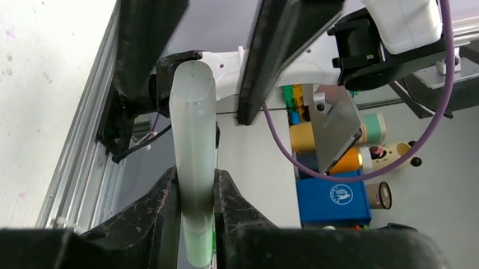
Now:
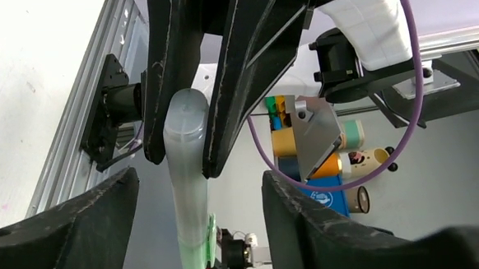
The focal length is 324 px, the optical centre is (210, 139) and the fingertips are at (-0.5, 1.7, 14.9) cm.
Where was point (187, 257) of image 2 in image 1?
[192, 245]
